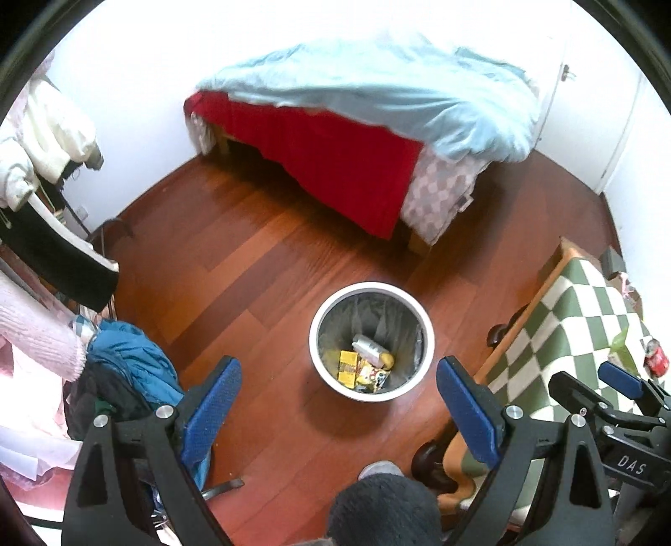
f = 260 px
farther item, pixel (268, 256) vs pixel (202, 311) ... Pixel (268, 256).
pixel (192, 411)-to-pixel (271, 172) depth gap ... 46.0in.
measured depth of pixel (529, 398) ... 11.7in.
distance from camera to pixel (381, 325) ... 25.0in.
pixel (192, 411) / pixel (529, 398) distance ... 17.4in.
